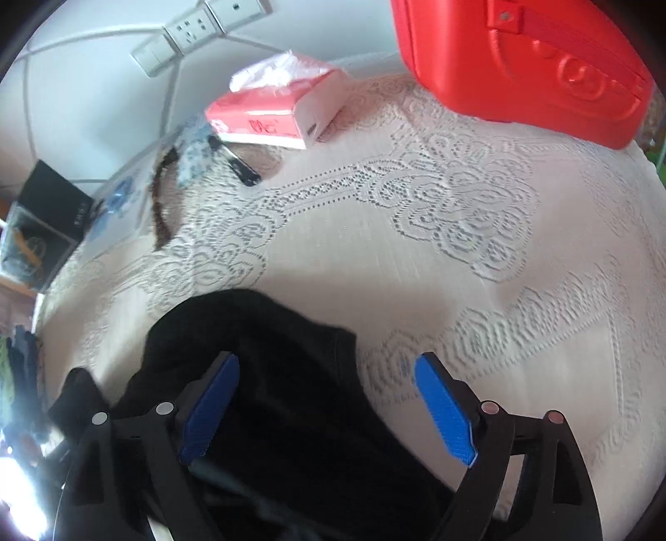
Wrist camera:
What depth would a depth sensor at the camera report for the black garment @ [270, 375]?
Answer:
roughly 13.5 cm
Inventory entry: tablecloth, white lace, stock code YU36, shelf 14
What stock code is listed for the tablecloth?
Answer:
YU36
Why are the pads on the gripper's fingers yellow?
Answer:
The pads on the gripper's fingers are blue, not yellow.
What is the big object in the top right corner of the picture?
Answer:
It is a bright red case or container that looks like molded plastic.
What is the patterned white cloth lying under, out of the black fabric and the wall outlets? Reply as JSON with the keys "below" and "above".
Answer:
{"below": "patterned white cloth", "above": "black fabric"}
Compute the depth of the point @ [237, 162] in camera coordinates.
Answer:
roughly 20.1 cm
